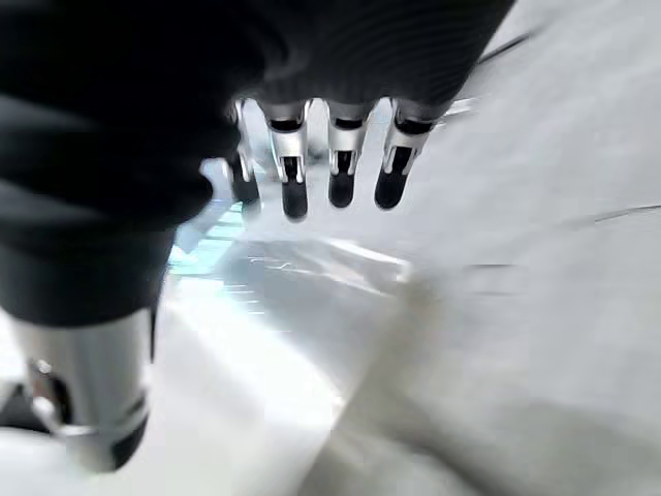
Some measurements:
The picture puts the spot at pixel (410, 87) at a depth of 0.080 m.
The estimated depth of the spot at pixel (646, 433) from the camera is 0.191 m.
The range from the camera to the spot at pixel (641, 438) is 0.190 m.
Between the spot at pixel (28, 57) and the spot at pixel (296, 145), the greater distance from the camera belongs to the spot at pixel (296, 145).
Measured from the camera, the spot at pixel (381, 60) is 0.070 m away.
